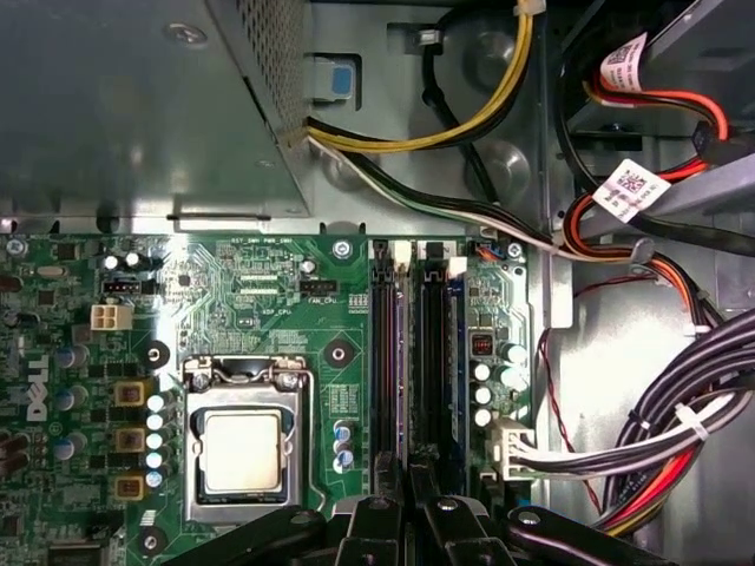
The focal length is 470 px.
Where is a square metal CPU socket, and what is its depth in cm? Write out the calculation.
Location: (240, 460)
Endpoints: (241, 409), (241, 493)
Span in the image = 493 - 409 = 84 px
Actual span ~ 3.3 cm
Depth = focal length * actual span / span in the image = 470 * 3.3 / 84 = 18.5 cm
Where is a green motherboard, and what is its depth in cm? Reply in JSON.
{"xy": [130, 333], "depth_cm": 19.1}
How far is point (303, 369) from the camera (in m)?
0.190
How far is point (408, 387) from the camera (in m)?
0.187
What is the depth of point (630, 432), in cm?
15.5
